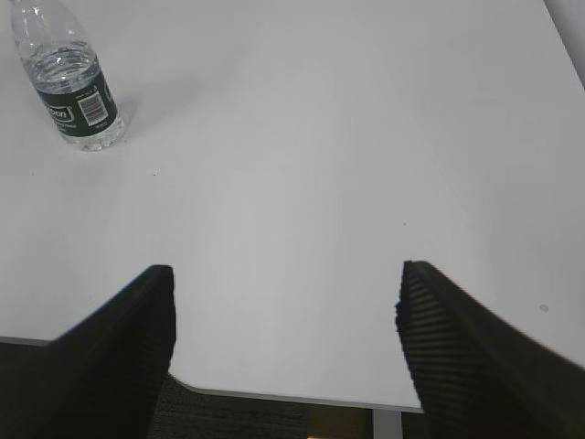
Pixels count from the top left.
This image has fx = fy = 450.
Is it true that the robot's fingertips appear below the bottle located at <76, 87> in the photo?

Yes.

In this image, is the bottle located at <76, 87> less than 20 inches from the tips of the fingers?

Yes.

